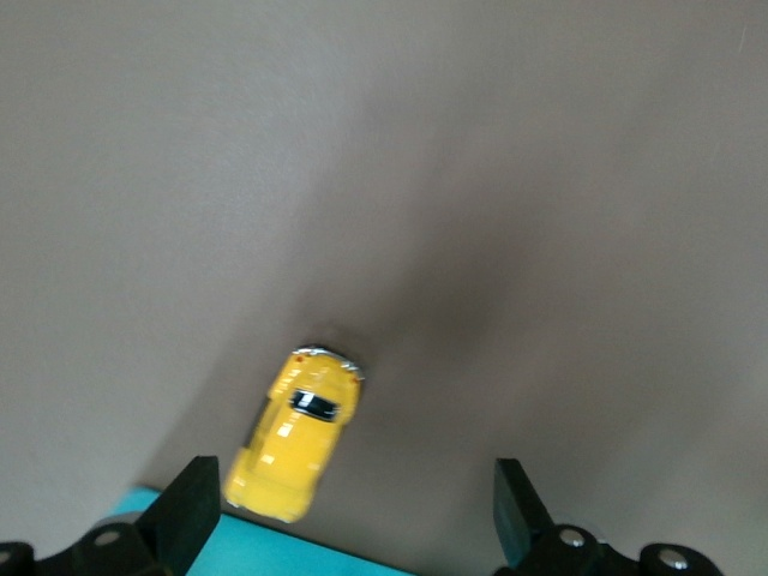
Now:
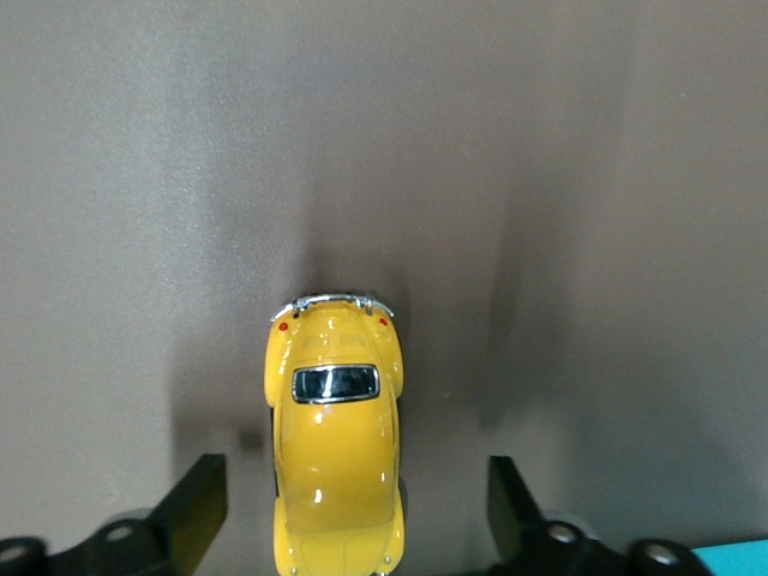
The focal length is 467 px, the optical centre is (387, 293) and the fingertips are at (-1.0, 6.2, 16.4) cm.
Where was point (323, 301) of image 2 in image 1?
[325, 354]
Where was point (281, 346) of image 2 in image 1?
[292, 369]
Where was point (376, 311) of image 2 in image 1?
[353, 372]
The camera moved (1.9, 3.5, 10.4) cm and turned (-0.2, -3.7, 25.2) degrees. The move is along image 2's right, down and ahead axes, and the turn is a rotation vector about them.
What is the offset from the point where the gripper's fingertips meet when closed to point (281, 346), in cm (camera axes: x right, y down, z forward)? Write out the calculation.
Match in image 1: (292, 369)
Lens distortion: small
With the camera's turn undone = (292, 369) rotated by (0.2, 3.7, -25.2) degrees = (363, 393)
Parallax in x = 363 - 281 = 82 px
Pixels from centre = 363 - 387 = -24 px
Depth = (focal length × move right - pixels from centre × move ahead) / parallax = (467 × 1.9 - (-24) × 10.4) / 82 = (887.3 - (-249.6)) / 82 = 1136.9 / 82 = 13.9 cm
Right of the camera = (x - centre x) × depth / focal length = (281 - 387) × 13.9 / 467 = -3.2 cm
Down from the camera = (y - centre y) × depth / focal length = (346 - 293) × 13.9 / 467 = 1.6 cm
Offset = (right, down, depth) - fingertips = (-3.2, 1.6, 13.9) - (-1.0, 6.2, 16.4) = (-2.2, -4.6, -2.5) cm
Between the fingers? no
